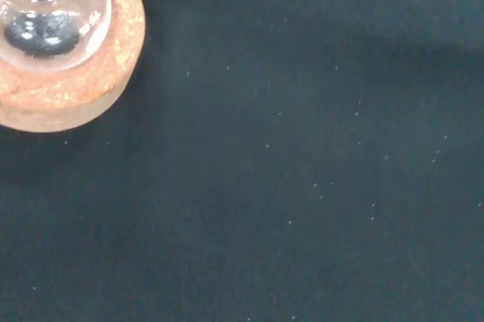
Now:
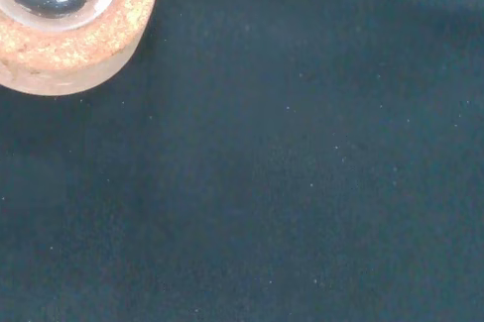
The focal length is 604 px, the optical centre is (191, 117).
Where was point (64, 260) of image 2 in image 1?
[48, 298]
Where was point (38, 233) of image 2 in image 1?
[22, 272]
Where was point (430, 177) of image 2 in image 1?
[407, 213]
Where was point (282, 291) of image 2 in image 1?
out of view
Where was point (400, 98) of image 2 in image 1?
[378, 135]
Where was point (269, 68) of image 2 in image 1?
[250, 107]
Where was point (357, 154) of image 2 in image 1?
[335, 190]
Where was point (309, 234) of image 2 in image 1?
[288, 270]
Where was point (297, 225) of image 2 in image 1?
[275, 261]
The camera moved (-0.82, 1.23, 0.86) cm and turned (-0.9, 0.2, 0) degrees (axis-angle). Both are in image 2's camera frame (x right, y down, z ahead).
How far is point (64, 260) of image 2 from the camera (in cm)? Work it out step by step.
Match in image 1: (48, 298)
Lens distortion: small
Without the rotation = (48, 298) rotated by (0.9, -0.2, 0) degrees = (46, 288)
Shift in y = 288 - 260 = 28 px
Pixels from centre = 288 - 117 = 171 px
Depth = (focal length × move down - pixels from centre × move ahead) / shift = (604 × 1.23 - 171 × 0.86) / 28 = (742.92 - 147.06) / 28 = 595.86 / 28 = 21.3 cm
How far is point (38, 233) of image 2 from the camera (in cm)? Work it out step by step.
Match in image 1: (22, 272)
Lens distortion: small
Without the rotation = (22, 272) rotated by (0.9, -0.2, 0) degrees = (20, 262)
Shift in y = 262 - 233 = 29 px
Pixels from centre = 262 - 117 = 145 px
Depth = (focal length × move down - pixels from centre × move ahead) / shift = (604 × 1.23 - 145 × 0.86) / 29 = (742.92 - 124.7) / 29 = 618.22 / 29 = 21.3 cm
